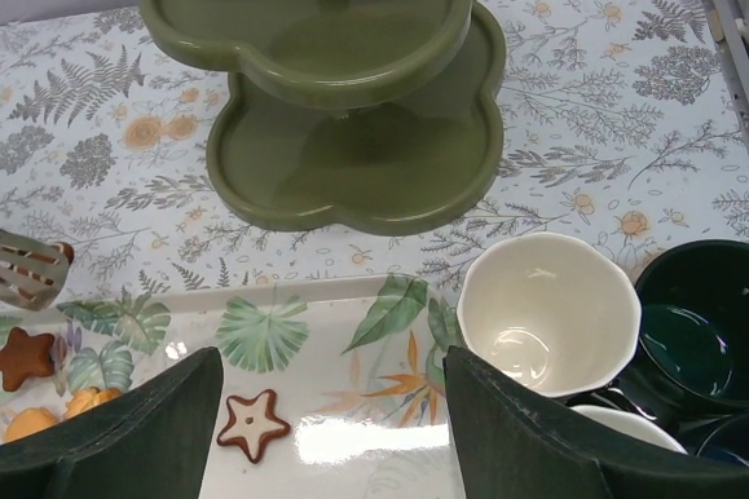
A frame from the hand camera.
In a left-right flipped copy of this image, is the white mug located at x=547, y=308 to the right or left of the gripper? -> left
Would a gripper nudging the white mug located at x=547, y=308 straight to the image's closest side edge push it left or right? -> right
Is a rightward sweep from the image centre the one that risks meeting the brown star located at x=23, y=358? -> no
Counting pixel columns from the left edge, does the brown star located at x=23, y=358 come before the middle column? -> yes
